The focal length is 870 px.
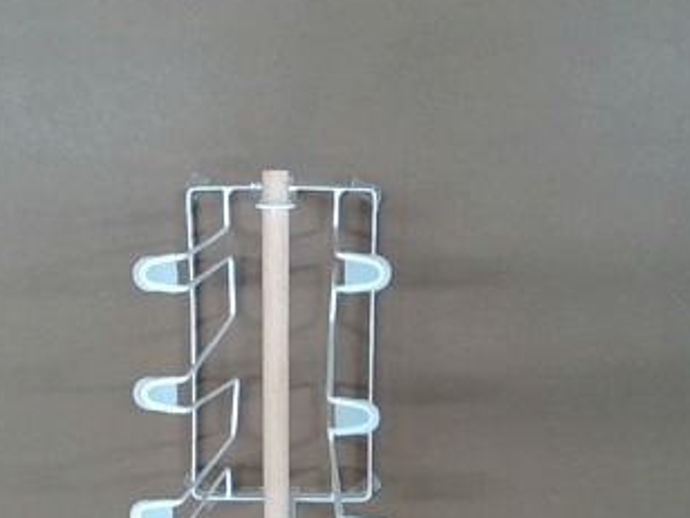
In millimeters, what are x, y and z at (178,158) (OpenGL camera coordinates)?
(-118, 70, -607)

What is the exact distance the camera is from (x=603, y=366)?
0.638 m

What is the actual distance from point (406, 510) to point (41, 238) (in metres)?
0.333

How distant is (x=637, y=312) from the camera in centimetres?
63.4

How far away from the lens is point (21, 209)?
606mm

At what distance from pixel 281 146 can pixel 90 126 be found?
0.134 metres

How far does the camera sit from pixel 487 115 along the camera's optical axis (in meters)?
0.614

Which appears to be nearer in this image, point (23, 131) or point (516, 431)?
point (23, 131)

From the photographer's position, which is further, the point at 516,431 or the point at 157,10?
the point at 516,431

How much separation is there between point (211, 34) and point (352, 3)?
0.098m

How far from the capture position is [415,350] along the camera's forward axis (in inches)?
24.80

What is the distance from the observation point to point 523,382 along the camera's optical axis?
636 mm

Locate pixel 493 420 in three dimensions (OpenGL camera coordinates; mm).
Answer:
(108, -118, -638)

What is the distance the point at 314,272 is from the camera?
2.027 ft

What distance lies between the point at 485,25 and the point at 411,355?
0.233 meters

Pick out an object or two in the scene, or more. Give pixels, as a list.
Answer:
- white wire cup holder [274, 400]

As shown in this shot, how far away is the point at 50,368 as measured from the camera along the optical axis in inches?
24.38
